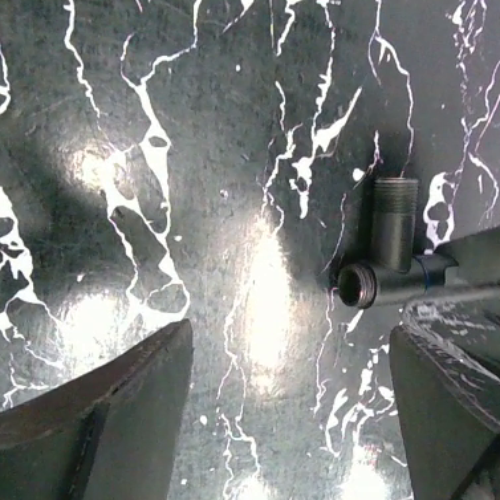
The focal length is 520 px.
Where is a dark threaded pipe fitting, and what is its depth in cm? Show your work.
Position in the image: (395, 192)
Endpoints: (388, 268), (397, 178)
Size in pixels = √((397 − 388)² + (268 − 178)²) = 90 px
Actual size ≈ 4.2 cm
Depth = focal length × actual size / size in pixels = 520 × 4.2 / 90 = 24.3 cm
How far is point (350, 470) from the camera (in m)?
0.290
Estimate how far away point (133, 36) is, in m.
0.179
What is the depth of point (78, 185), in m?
0.180
